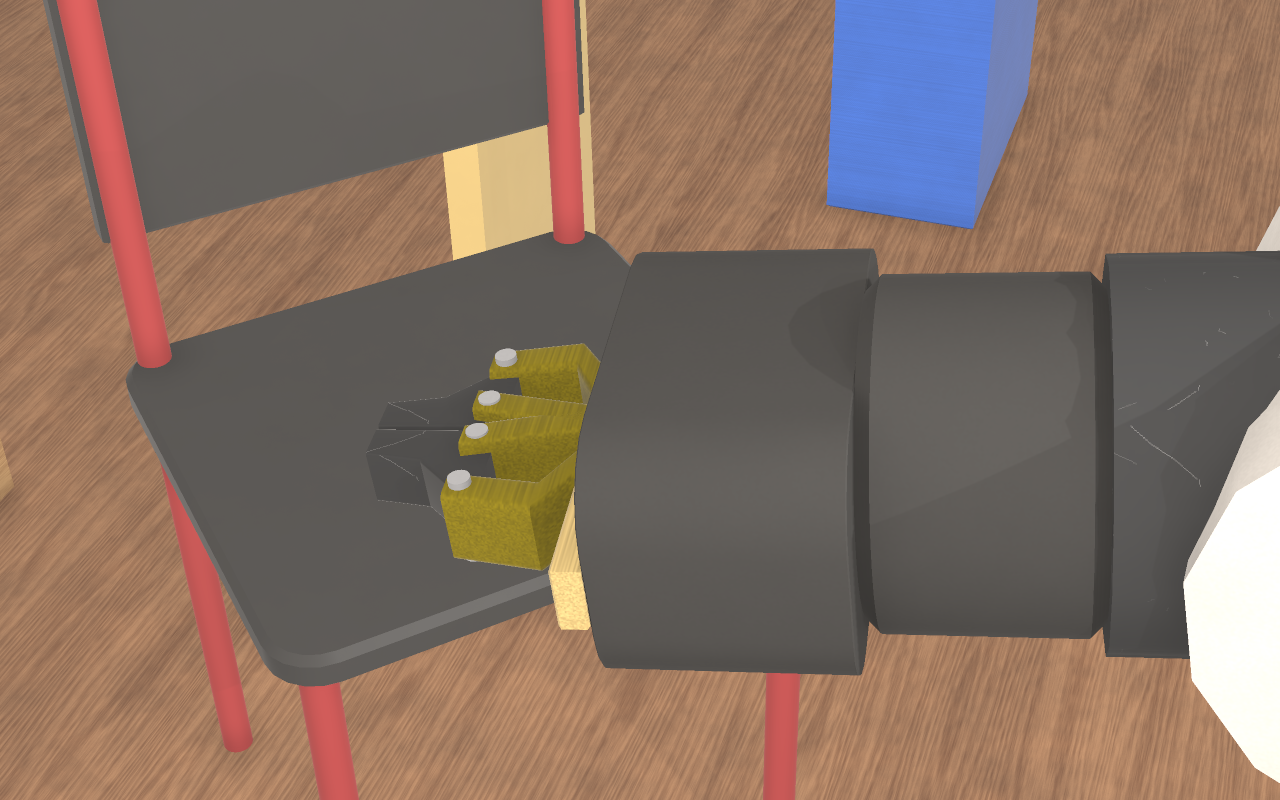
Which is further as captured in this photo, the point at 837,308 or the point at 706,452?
the point at 837,308

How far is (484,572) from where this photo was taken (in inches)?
52.85

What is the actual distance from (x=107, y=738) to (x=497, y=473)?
5.186ft

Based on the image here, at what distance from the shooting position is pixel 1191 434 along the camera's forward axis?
1.047 ft

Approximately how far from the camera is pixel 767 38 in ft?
9.867

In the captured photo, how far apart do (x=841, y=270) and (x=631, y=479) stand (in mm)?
68

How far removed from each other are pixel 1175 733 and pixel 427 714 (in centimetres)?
72.5

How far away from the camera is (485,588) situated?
4.361 ft

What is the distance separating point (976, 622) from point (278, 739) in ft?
5.166

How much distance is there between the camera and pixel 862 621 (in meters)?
0.355

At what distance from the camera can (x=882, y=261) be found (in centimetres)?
248.7

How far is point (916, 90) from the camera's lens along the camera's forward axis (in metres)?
2.447

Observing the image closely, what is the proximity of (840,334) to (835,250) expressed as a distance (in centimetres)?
3.3

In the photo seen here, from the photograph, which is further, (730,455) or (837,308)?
(837,308)

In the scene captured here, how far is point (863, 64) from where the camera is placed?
2452mm

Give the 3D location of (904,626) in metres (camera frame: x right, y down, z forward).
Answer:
(0.049, 0.042, 0.352)

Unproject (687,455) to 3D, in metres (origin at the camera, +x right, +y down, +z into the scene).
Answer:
(0.008, 0.010, 0.331)

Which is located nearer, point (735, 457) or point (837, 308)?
point (735, 457)

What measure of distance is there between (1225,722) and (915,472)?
0.070 m

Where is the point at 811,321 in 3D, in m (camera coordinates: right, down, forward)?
(0.032, -0.015, 0.357)

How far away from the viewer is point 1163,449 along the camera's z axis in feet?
1.050
